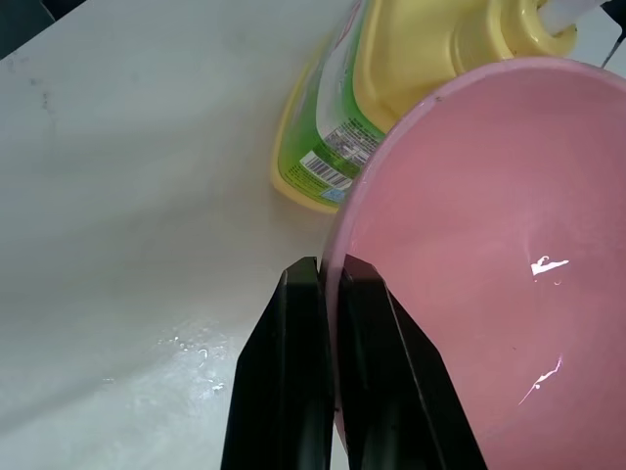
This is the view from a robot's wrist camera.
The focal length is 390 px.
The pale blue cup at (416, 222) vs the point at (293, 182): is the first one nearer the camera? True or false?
Pale blue cup not found.
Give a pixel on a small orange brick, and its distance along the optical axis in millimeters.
Not in frame.
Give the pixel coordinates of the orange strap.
Not in this picture.
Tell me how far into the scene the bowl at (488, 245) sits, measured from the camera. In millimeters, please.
140
